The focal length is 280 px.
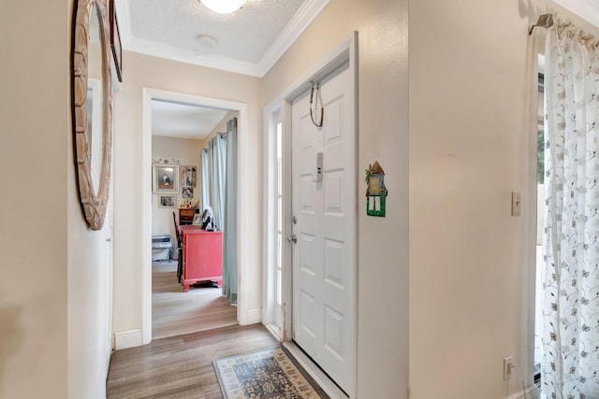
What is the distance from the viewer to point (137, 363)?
2115 mm

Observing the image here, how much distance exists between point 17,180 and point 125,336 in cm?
218

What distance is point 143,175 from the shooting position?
7.89 feet

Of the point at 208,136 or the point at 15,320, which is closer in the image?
the point at 15,320

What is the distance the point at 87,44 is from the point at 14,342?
789mm

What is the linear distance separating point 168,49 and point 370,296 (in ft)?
8.45

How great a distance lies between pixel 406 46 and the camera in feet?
4.02

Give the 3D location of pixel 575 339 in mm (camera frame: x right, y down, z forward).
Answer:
(1552, 791, 1583)

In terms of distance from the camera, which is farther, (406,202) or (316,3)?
(316,3)

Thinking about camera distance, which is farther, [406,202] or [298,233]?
[298,233]

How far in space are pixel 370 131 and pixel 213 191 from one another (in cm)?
395

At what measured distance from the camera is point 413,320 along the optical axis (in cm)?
123

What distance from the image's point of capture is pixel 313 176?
2062mm

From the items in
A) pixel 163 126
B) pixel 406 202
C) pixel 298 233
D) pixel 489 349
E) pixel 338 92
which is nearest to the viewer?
pixel 406 202

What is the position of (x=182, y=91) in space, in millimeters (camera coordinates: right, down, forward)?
(-1076, -994, 2574)

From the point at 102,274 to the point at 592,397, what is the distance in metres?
2.90

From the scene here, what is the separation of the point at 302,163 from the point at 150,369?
1.89 metres

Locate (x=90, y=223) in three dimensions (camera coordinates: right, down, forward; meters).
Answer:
(-0.71, 0.08, 0.96)

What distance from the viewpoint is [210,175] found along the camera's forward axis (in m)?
5.37

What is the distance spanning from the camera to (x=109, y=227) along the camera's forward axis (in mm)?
2035

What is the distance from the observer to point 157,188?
6.08 metres

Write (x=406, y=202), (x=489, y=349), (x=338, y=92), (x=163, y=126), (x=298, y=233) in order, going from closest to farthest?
(x=406, y=202), (x=489, y=349), (x=338, y=92), (x=298, y=233), (x=163, y=126)

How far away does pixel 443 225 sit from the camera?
132 cm
